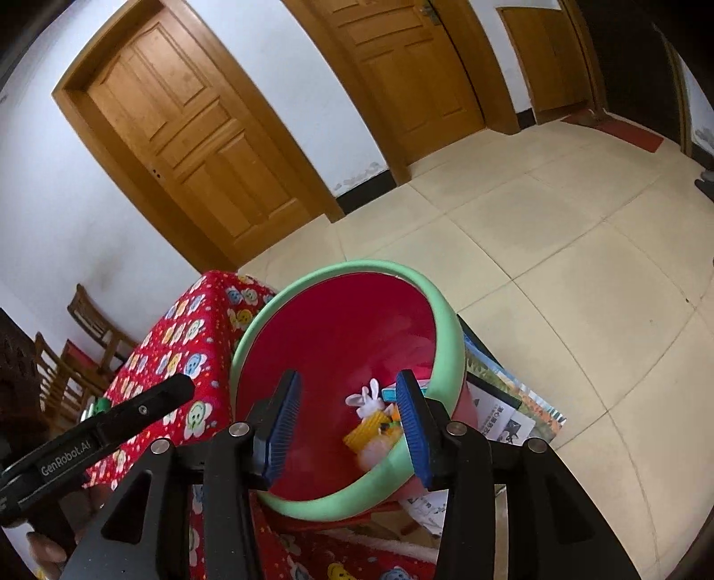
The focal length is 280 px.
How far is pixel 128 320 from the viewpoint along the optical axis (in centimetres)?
169.2

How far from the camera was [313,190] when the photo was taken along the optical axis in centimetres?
143.6

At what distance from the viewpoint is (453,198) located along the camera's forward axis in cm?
117.6

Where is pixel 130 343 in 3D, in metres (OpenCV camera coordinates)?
(-1.811, 0.313, 1.725)

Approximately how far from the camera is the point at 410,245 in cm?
112.0

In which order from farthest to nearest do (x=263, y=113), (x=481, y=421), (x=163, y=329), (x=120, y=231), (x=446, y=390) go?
1. (x=120, y=231)
2. (x=263, y=113)
3. (x=163, y=329)
4. (x=481, y=421)
5. (x=446, y=390)

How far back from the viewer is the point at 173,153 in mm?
1245

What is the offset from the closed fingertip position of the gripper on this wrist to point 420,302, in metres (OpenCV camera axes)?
(0.062, -0.039, 0.115)

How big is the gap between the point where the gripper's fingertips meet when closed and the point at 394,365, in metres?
0.28

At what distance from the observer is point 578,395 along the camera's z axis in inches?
18.17

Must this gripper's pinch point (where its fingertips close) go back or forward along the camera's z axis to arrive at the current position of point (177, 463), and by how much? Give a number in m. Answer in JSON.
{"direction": "back", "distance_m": 0.066}

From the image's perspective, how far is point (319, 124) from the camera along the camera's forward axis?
1187 mm

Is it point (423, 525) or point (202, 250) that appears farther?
point (202, 250)

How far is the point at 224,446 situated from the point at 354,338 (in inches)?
11.57

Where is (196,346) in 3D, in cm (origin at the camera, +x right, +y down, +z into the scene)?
(-17.6, 4.7, 27.8)

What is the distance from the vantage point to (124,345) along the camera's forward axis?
1.78 meters

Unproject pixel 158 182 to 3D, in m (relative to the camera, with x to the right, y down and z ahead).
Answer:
(-1.243, -0.794, 1.334)

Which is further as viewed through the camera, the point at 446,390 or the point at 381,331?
the point at 381,331

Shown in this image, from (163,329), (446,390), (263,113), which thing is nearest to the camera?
(446,390)

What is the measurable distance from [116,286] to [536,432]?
2346 mm

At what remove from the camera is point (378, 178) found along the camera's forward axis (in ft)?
4.75

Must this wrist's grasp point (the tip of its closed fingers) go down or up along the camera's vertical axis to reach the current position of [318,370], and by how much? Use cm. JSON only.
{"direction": "down", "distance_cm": 5.4}

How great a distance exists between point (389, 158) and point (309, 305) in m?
1.37

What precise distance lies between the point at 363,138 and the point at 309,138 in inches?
11.32

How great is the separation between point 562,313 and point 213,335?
0.81 meters

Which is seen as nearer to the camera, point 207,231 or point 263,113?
point 263,113

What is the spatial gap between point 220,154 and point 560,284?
5.842ft
